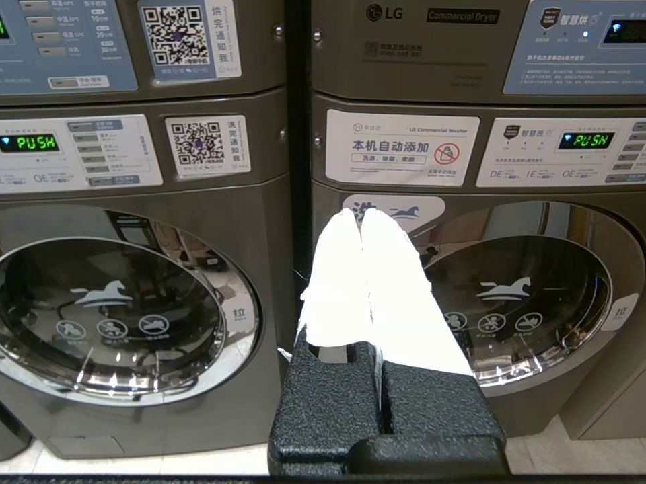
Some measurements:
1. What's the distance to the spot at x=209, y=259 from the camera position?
Close to 72.7 centimetres.
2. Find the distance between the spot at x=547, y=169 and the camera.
I'd estimate 60.4 centimetres.
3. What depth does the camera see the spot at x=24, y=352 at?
About 82.9 centimetres from the camera.
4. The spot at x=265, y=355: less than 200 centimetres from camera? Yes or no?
yes
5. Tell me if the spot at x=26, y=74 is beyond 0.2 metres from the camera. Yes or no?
yes
